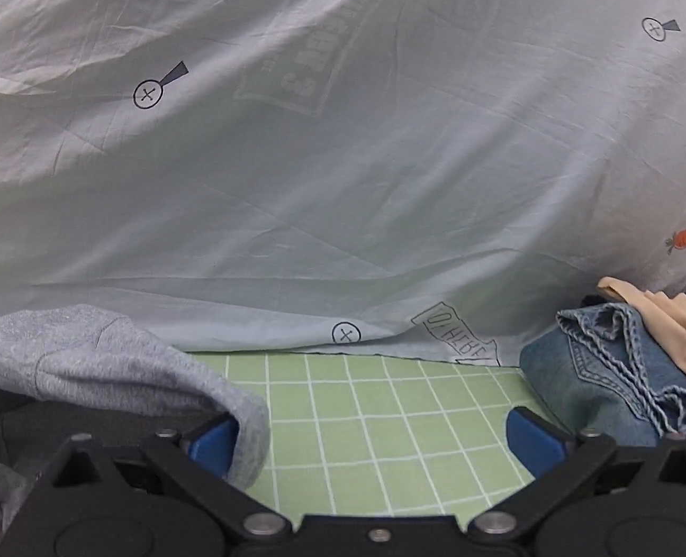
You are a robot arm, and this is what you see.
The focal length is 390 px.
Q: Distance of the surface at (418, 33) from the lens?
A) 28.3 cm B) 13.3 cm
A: A
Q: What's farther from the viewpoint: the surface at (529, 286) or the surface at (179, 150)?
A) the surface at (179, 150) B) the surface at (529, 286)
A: B
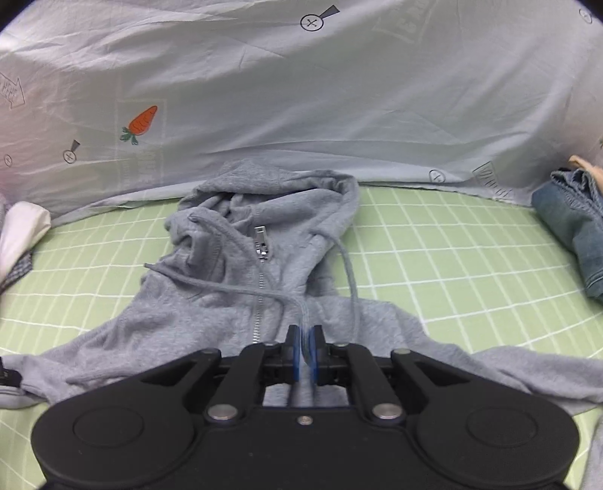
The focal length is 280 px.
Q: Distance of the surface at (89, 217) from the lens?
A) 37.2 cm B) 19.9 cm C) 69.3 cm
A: A
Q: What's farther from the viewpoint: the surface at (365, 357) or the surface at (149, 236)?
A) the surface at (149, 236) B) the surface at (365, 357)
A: A
